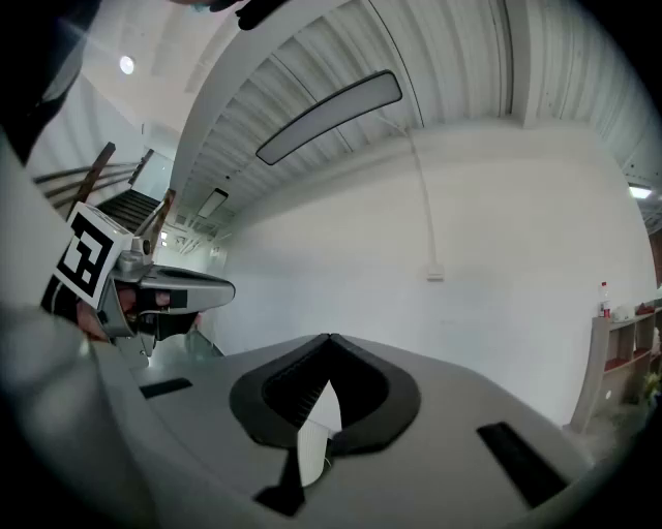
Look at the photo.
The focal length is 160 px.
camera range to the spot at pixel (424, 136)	98.7 centimetres
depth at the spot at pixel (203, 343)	231.0 centimetres
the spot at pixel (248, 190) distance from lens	222.7 centimetres
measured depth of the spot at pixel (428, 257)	80.1 centimetres
